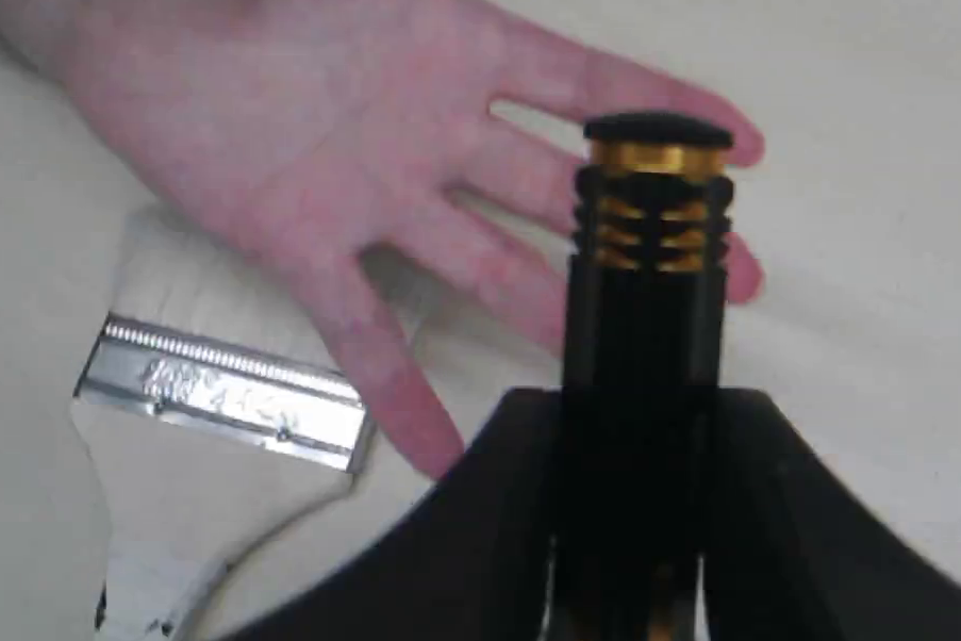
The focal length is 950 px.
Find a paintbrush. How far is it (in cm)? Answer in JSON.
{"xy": [221, 420], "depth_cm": 30.2}
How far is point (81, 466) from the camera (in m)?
0.305
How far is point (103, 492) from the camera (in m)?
0.302
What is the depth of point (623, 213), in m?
0.105
